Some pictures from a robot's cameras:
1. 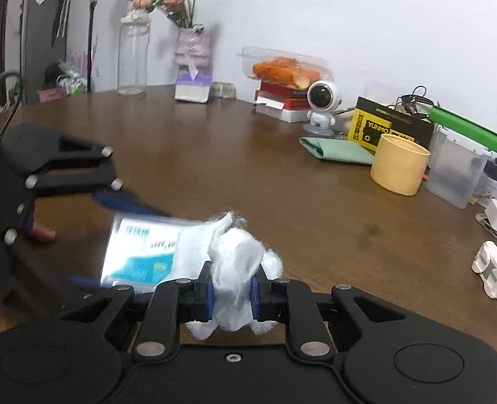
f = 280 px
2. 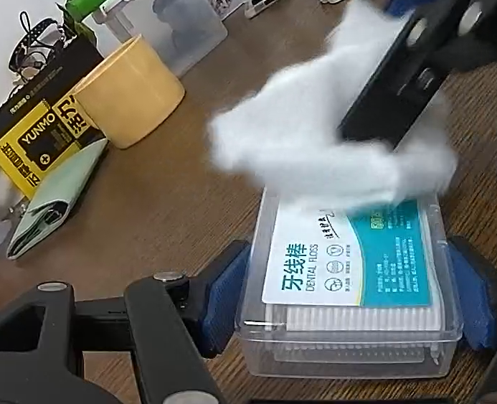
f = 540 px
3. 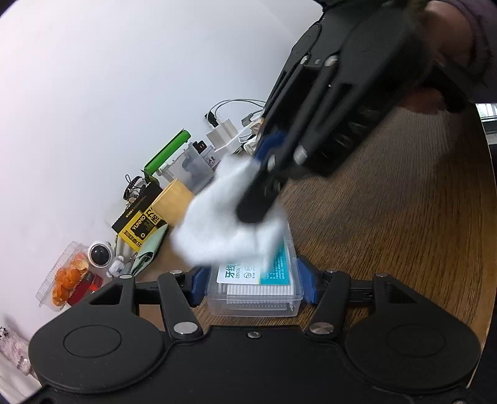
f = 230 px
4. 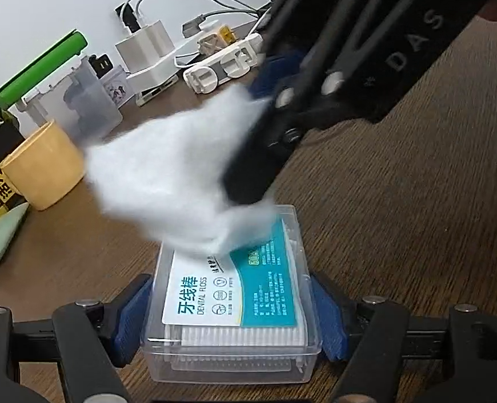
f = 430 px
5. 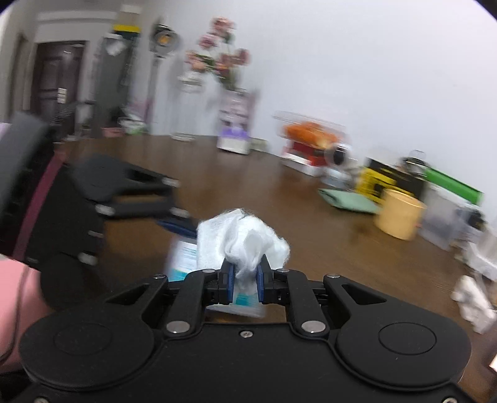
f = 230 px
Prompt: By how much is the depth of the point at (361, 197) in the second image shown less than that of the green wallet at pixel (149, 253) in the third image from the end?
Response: 31.4 cm.

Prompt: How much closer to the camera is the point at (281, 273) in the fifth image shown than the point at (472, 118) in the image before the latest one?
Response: 10.0 cm.

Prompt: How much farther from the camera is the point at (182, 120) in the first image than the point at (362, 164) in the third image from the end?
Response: 38.8 cm.

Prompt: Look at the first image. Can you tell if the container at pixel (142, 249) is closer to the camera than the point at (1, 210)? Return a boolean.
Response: False

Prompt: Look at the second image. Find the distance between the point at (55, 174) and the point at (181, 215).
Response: 29.7 cm.

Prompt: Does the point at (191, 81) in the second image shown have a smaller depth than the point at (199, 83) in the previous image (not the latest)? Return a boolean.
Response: False

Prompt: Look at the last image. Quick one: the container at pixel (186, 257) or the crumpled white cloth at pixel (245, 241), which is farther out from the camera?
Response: The container.

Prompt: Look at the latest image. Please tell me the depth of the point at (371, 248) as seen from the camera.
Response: 34.7 cm.

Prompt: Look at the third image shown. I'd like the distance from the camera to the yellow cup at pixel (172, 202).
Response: 49.2 cm.

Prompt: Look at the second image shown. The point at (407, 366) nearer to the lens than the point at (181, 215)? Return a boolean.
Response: True

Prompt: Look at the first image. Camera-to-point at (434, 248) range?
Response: 30.0 cm.

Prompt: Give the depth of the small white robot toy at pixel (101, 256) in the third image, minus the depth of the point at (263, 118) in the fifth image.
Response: -47.2 cm.

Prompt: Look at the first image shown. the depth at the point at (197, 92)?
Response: 77.0 cm.

